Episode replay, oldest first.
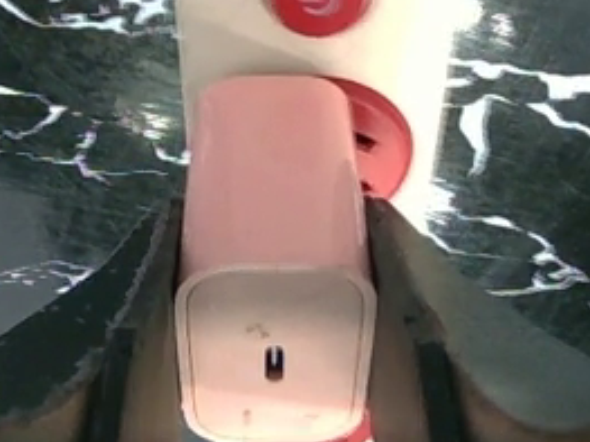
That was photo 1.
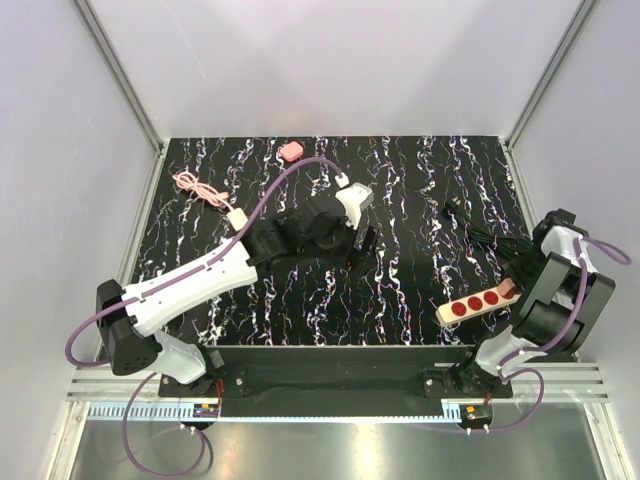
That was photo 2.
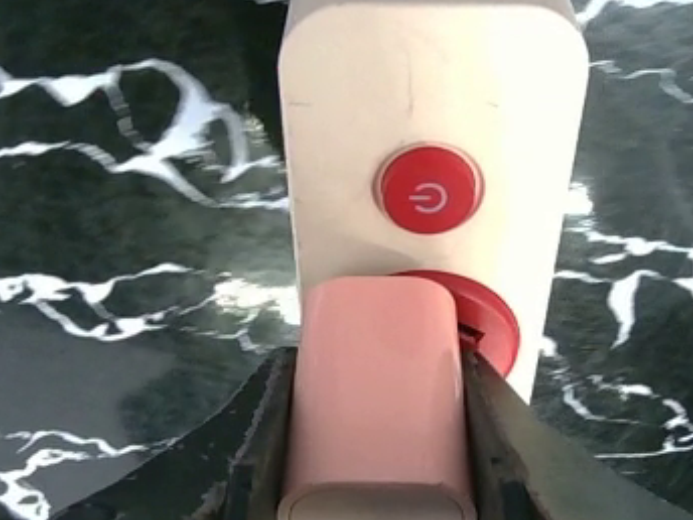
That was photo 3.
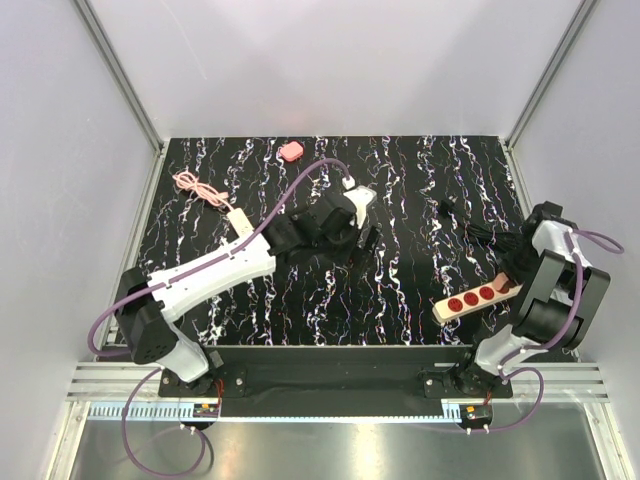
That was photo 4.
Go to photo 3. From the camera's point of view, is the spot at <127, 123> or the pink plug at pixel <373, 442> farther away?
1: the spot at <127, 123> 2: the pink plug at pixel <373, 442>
1
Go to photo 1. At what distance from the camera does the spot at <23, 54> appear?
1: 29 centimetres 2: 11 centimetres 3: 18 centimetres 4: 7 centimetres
3
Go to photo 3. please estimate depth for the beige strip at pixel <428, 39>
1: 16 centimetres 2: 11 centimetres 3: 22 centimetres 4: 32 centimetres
2
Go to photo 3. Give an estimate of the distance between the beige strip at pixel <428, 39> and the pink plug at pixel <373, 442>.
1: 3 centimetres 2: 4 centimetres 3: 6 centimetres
3
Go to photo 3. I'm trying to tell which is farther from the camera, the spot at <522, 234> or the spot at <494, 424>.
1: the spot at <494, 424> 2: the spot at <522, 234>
2
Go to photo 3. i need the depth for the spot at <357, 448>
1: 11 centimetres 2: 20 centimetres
1
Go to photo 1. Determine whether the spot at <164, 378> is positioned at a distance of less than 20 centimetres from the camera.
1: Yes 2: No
1
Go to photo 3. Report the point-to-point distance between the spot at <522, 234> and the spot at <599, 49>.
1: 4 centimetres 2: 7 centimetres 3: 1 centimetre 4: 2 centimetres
1
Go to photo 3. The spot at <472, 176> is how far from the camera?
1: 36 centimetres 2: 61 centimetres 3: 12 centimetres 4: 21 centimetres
3
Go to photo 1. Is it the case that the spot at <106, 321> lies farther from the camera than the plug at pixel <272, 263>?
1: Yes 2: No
2
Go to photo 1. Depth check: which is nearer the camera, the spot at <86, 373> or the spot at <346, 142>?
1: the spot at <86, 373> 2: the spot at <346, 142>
1
